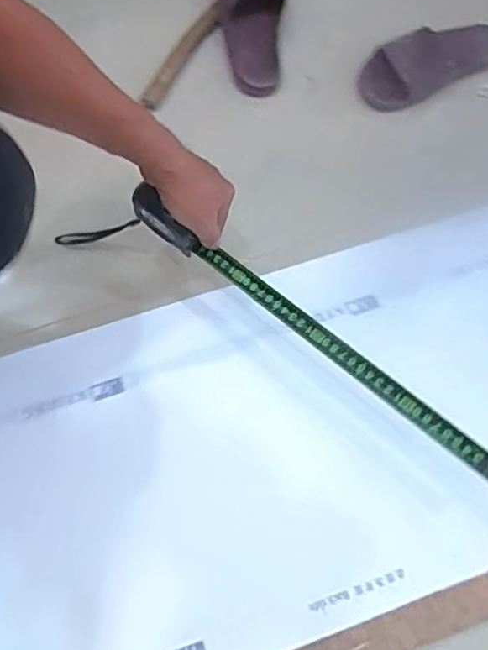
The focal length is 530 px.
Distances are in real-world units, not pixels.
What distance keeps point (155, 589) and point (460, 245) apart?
545 mm

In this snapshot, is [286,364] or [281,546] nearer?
[281,546]

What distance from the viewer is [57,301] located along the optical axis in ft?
2.00

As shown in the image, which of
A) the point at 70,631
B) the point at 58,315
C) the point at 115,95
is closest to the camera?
the point at 115,95

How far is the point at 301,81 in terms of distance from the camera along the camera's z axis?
2.600ft

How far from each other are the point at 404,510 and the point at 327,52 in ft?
2.06

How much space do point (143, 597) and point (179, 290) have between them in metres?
0.33

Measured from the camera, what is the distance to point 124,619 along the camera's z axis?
51.5cm

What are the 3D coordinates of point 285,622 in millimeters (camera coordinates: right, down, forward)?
(26, 271, 541)

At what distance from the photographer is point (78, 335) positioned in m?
0.60

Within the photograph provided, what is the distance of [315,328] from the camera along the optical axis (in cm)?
56.2

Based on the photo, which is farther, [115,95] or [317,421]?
[317,421]

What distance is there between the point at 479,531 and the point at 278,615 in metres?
0.22

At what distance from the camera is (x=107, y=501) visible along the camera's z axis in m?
0.55

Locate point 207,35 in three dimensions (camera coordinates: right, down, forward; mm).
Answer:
(-63, -456, 796)

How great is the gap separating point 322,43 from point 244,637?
2.526 feet

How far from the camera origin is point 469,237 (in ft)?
2.46

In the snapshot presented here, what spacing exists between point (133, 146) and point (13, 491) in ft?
1.24

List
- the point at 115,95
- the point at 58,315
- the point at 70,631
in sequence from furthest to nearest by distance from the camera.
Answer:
the point at 58,315, the point at 70,631, the point at 115,95

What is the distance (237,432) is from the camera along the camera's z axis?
0.59m

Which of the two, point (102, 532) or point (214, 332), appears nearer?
point (102, 532)

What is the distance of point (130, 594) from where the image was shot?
20.59 inches

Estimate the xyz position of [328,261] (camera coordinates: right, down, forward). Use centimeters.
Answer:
(9.4, -8.4, 70.3)
